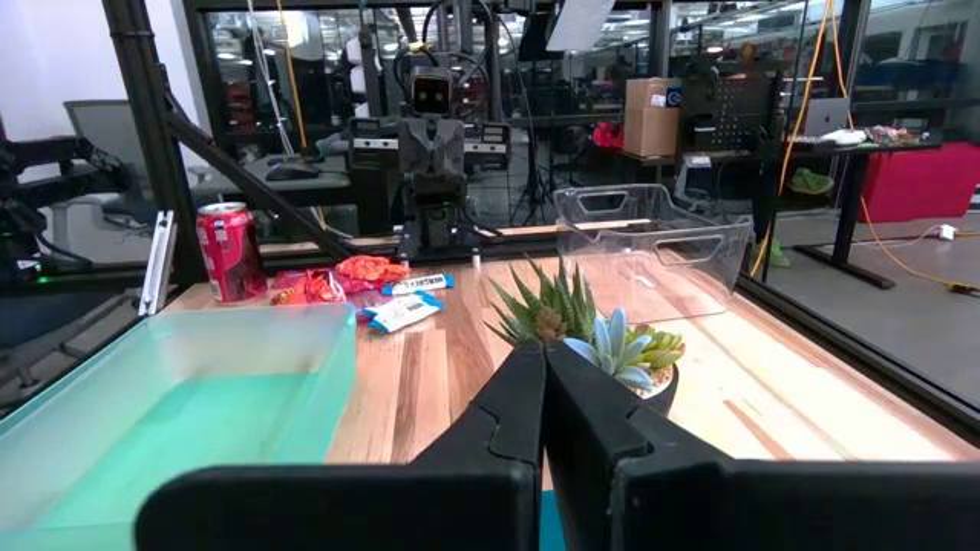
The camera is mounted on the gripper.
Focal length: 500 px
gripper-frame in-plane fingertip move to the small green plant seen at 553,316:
right 25 millimeters; down 88 millimeters
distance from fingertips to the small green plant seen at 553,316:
229 millimeters
